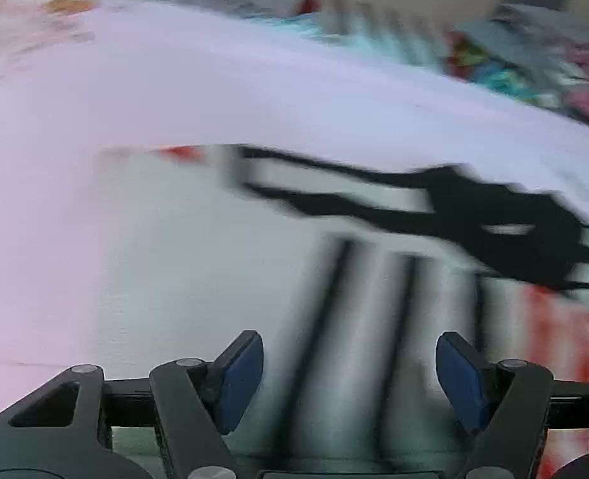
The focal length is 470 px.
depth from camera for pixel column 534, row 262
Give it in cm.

That's 28.3 cm.

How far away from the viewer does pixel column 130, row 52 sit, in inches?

About 13.7 in.

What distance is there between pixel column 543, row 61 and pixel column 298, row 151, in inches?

About 38.4 in, straight-line.

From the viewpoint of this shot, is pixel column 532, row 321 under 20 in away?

Yes

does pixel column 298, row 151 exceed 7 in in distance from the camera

Yes

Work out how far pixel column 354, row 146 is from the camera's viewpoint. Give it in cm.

Roughly 32.9 cm.

